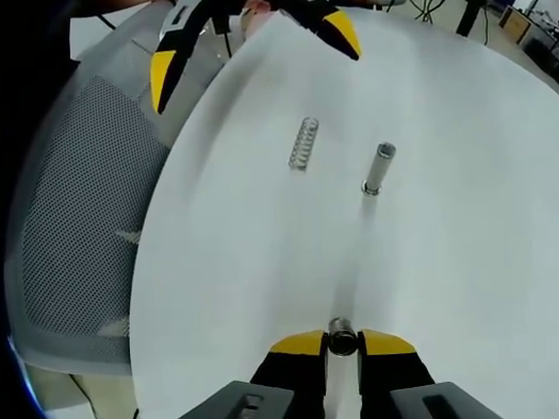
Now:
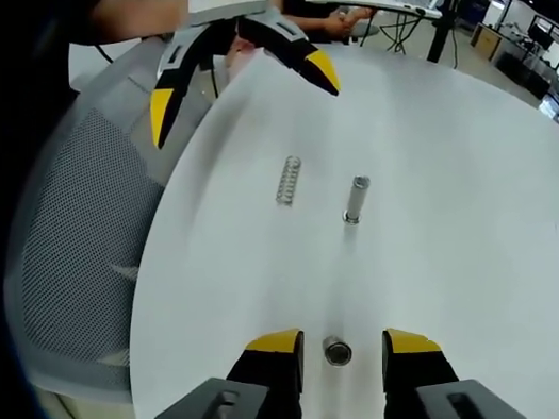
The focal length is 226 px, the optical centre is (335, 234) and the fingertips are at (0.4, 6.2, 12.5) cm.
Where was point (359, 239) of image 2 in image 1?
[378, 213]
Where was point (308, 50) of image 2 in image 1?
[327, 10]
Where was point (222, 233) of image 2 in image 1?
[228, 198]
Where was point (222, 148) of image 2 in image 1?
[232, 108]
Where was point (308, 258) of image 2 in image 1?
[321, 231]
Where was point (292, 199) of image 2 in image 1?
[306, 164]
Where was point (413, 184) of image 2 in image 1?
[439, 158]
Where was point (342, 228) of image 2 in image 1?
[360, 199]
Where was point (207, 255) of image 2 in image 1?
[211, 222]
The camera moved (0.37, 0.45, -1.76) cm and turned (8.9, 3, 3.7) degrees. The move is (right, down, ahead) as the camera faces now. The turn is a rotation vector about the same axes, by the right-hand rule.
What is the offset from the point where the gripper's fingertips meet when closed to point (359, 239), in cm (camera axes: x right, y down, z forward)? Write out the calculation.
Same point in image 1: (378, 213)
Lens distortion: small
Corrected for the turn = (378, 213) rotated by (-8.9, -3, -3.7) degrees = (365, 246)
Shift in y = 246 - 239 = 7 px, too small to triangulate
Depth by eye ≈ 20.4 cm
Right of the camera = (x - centre x) × depth / focal length = (359 - 335) × 20.4 / 226 = 2.2 cm
Down from the camera = (y - centre y) × depth / focal length = (239 - 234) × 20.4 / 226 = 0.5 cm
From the fingertips = (right, down, depth) - fingertips = (2.2, 0.5, 20.4) - (0.4, 6.2, 12.5) = (1.8, -5.7, 7.9) cm
Between the fingers? no
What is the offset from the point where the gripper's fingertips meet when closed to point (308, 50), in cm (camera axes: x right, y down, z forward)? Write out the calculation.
Same point in image 1: (327, 10)
Lens distortion: too large to triangulate
Depth by eye ≈ 15.7 cm
Right of the camera ≈ -2.5 cm
Down from the camera ≈ -17.1 cm
From the fingertips = (right, down, depth) - fingertips = (-2.5, -17.1, 15.7) - (0.4, 6.2, 12.5) = (-2.9, -23.3, 3.2) cm
Between the fingers? no
